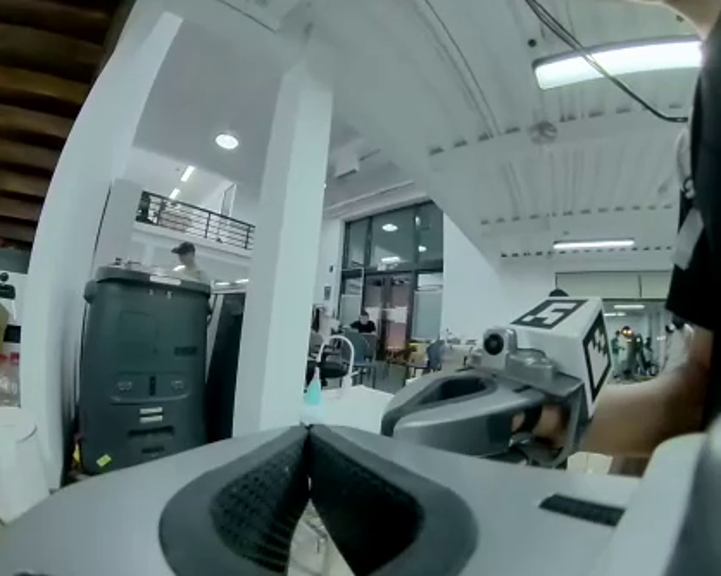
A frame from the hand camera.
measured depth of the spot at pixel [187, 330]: 1.0 metres.
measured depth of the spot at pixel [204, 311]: 1.1 metres.
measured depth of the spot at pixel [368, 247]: 7.7 metres.
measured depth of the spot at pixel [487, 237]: 4.2 metres.
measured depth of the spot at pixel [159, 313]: 0.9 metres.
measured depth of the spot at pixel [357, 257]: 7.7 metres.
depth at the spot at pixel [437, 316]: 6.2 metres.
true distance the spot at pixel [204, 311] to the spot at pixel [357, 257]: 6.7 metres.
